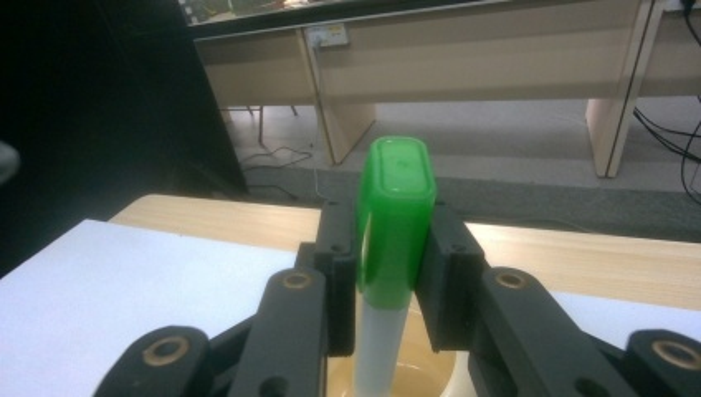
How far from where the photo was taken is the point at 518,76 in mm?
1253

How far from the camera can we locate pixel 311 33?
1439 mm

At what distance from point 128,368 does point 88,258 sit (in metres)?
0.484

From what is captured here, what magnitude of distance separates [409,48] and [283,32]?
1.771 feet

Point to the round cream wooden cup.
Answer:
(397, 374)

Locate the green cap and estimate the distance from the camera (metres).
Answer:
(395, 217), 0.082 metres

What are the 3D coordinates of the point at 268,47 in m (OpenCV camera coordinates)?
(-0.354, -0.671, 1.574)

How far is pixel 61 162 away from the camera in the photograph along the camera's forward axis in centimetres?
92.1

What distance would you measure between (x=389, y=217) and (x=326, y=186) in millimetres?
1629

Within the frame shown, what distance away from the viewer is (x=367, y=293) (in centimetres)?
9.7

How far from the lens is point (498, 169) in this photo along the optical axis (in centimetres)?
155.2

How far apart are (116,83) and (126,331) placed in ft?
3.264

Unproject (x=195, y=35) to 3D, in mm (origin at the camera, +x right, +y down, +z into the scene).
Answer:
(-561, -601, 1305)

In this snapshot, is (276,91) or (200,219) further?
(276,91)

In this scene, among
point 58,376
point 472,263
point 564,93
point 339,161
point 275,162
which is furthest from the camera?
point 275,162

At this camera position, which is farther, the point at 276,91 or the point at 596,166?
the point at 276,91

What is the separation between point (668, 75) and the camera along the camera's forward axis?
1.144 meters

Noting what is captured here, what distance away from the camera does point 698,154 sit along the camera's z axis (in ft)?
4.633

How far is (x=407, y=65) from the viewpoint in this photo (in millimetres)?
1384
